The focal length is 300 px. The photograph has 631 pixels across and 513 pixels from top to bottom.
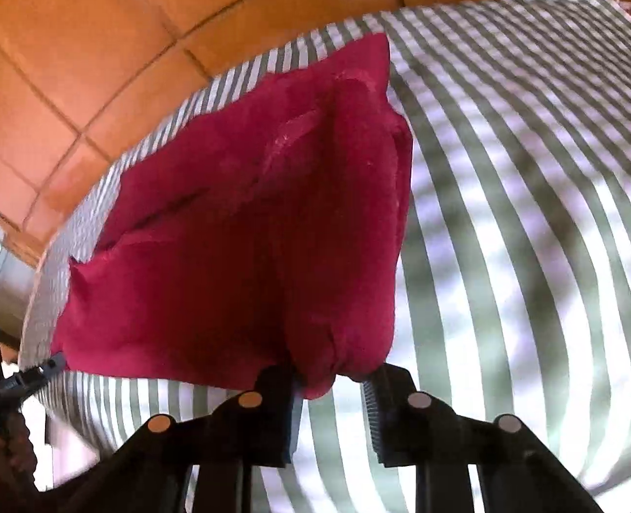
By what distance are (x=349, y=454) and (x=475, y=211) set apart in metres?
0.15

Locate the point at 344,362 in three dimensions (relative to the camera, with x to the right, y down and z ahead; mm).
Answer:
(9, 34, 93)

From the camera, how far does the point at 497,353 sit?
4.49 inches

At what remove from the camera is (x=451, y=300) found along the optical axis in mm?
137

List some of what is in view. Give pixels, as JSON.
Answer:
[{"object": "garment", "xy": [253, 246]}]

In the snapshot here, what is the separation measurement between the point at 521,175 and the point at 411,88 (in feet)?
0.47

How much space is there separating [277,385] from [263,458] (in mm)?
26

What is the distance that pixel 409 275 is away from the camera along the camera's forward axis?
15.5cm

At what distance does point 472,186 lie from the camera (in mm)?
163

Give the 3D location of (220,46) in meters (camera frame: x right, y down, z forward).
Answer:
(-0.179, -0.394, 0.450)

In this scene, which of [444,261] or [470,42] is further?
[470,42]

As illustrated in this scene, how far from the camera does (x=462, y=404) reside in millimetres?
110

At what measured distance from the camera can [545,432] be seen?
0.08 metres

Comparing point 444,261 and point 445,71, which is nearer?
point 444,261

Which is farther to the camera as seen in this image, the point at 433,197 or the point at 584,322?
the point at 433,197

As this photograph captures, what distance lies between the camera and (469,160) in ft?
0.57

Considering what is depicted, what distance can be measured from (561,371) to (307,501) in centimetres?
14.0

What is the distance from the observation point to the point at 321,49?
0.37m
